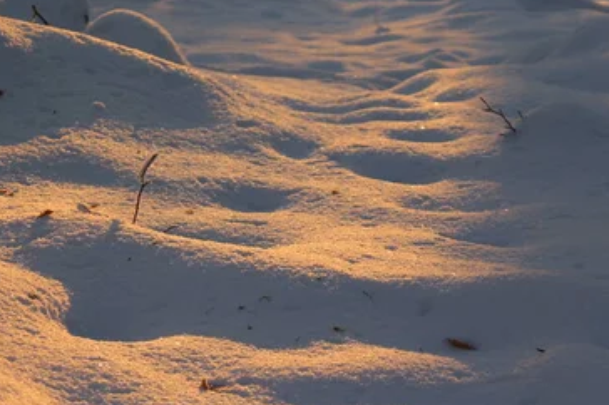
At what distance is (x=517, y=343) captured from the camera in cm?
218

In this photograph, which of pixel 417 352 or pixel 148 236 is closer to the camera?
pixel 417 352

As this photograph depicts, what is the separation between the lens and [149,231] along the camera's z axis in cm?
254

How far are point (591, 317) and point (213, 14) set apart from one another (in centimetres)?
567

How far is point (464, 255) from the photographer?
261 centimetres

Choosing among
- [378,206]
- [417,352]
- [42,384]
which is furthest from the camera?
[378,206]

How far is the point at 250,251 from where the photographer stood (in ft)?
8.21

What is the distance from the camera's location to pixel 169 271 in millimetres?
2362

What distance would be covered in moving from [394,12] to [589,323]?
615 cm

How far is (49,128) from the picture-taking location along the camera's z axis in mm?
3325

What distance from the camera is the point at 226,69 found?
5276 millimetres

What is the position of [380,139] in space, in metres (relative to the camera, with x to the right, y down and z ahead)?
(0.33, -0.27, 3.83)

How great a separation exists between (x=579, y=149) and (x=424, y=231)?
95 centimetres

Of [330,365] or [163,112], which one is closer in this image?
[330,365]

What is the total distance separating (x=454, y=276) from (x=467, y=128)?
1571 millimetres

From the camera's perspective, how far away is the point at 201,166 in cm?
327

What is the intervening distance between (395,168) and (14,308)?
1.82 meters

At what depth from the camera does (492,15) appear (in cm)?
688

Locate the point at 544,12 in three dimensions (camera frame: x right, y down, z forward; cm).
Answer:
(192, -152, 711)

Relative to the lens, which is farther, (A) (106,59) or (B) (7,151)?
(A) (106,59)

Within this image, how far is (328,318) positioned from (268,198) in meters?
0.94

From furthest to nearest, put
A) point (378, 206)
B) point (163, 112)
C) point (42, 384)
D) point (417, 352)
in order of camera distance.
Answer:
point (163, 112)
point (378, 206)
point (417, 352)
point (42, 384)

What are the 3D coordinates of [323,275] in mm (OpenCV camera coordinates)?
(51, 194, 2380)
